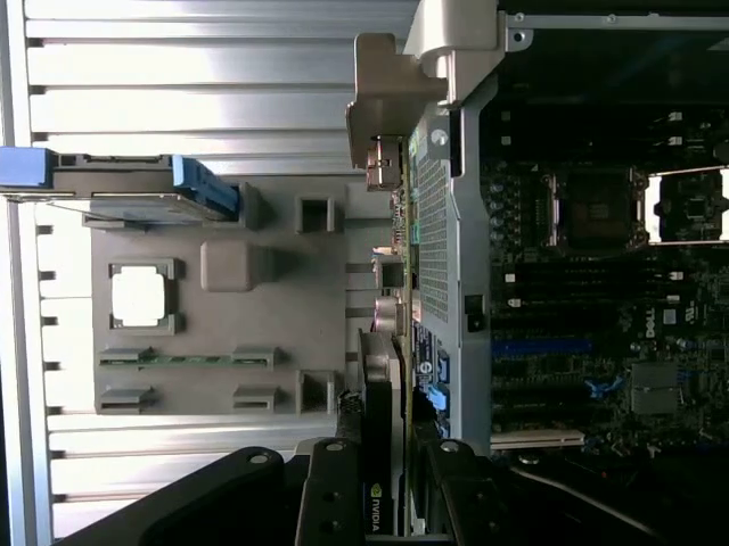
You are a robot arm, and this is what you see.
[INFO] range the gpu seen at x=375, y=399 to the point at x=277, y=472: 0.045 metres
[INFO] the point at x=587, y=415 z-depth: 0.398 metres
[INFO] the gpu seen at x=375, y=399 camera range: 0.134 metres
